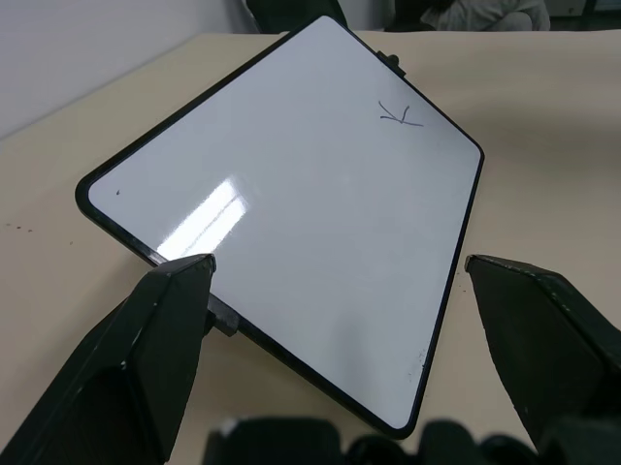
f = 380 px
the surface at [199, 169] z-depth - 7.6 in
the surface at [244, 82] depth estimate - 9.3 in
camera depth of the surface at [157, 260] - 6.4 in
